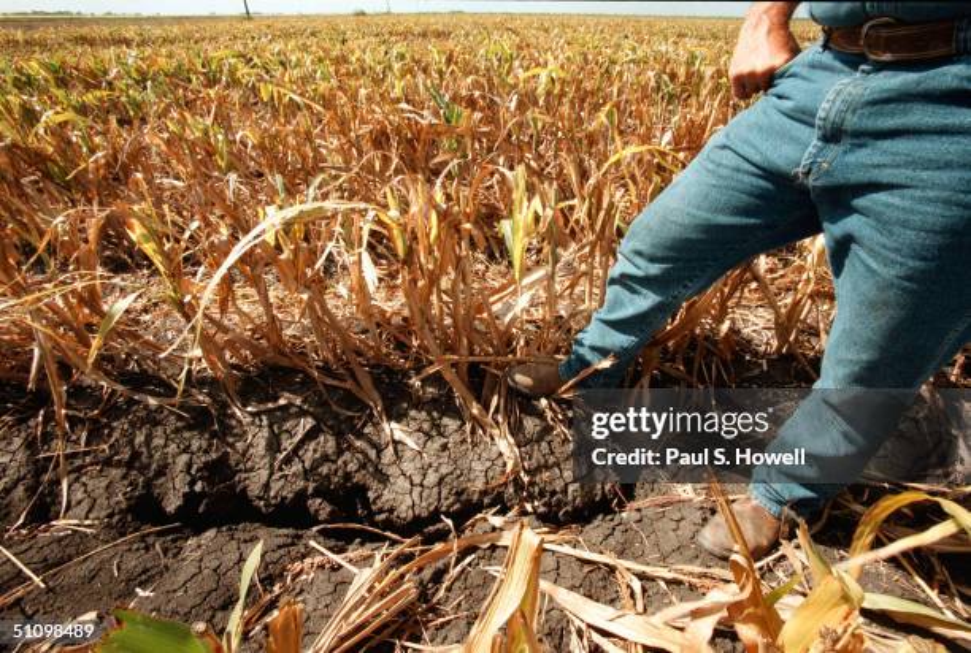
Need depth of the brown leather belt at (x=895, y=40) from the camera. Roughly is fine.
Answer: 58 inches
